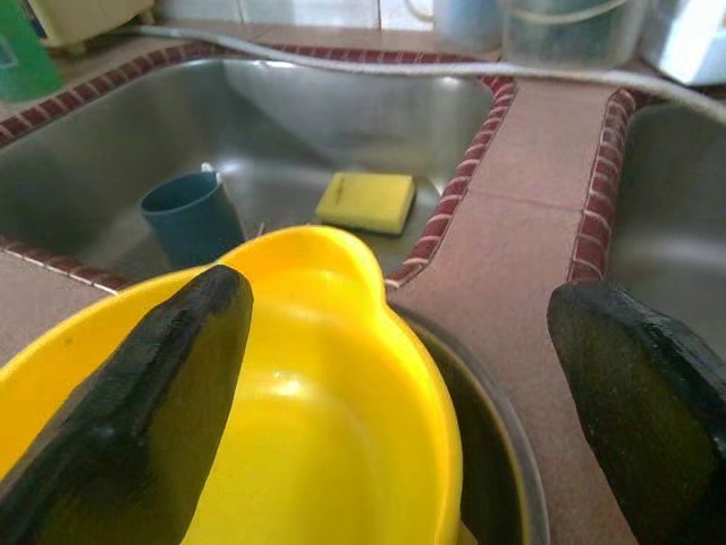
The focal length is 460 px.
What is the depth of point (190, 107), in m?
0.54
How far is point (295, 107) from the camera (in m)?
0.51
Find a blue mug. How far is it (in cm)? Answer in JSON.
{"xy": [190, 212], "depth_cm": 39.6}
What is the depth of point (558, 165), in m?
0.27
